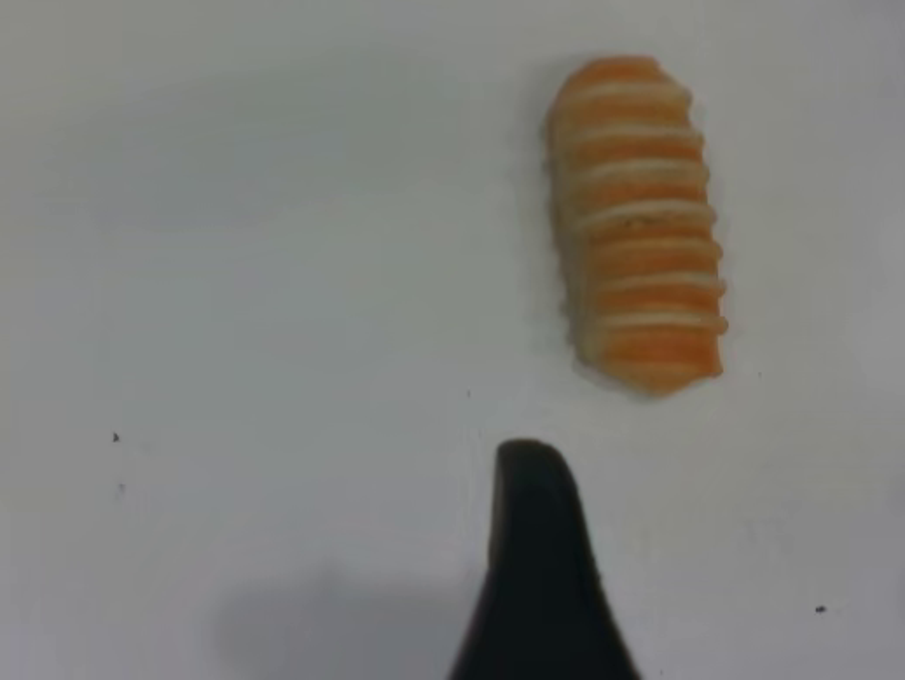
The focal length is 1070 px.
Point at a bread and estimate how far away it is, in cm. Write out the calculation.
Position in the image: (636, 222)
Opposite edges: (607, 58), (662, 394)
Size in the image = √((662 - 607)² + (394 - 58)²) = 340 px
True size ≈ 14.9 cm
Depth = focal length × true size / size in the image = 1070 × 14.9 / 340 = 46.9 cm
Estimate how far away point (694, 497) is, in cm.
44.8
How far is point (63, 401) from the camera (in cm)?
47.0
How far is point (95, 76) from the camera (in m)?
0.515
